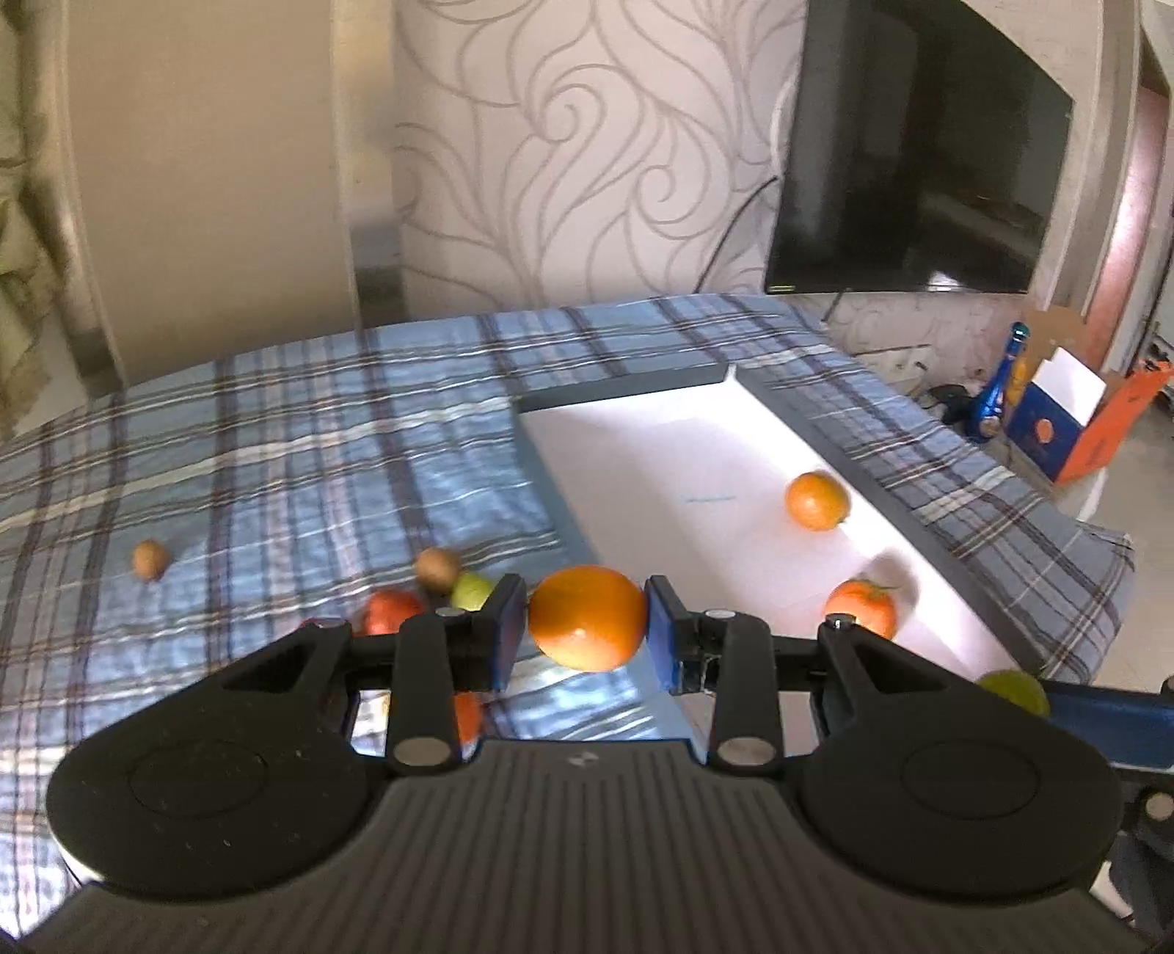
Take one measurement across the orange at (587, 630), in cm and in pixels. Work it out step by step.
Real span ≈ 2.7 cm
Opposite edges: (587, 566), (587, 671)
Span in pixels = 671 − 566 = 105 px
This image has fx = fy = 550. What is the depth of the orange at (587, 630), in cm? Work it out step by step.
Distance from the camera = focal length × real span ÷ span in pixels = 550 × 2.7 ÷ 105 = 14.1 cm
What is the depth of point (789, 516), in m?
0.319
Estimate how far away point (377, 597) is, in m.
0.235
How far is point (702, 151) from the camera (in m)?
0.604
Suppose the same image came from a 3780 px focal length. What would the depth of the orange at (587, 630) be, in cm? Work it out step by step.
Distance from the camera = focal length × real span ÷ span in pixels = 3780 × 2.7 ÷ 105 = 97.2 cm
